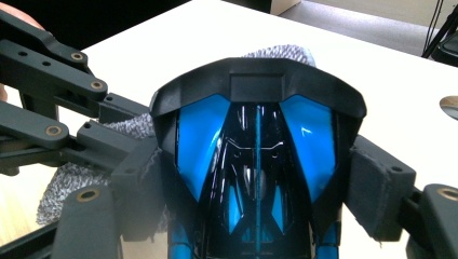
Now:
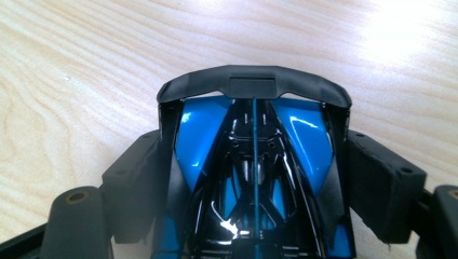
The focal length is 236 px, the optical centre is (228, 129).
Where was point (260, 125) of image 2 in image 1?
moved
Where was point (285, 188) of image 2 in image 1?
moved
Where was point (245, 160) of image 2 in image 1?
moved
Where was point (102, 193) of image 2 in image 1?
on the gripper
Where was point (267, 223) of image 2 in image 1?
moved
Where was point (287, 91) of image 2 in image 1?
moved
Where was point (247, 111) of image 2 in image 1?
moved
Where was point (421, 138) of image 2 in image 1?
out of view
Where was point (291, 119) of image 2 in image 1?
moved
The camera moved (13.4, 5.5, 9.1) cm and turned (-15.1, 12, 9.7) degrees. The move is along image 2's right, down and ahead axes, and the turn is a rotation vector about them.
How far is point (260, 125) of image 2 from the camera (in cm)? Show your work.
Same point in image 1: it moved, so can't triangulate
Depth: about 7.1 cm
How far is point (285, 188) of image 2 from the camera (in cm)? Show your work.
Same point in image 1: it moved, so can't triangulate
Depth: about 6.7 cm
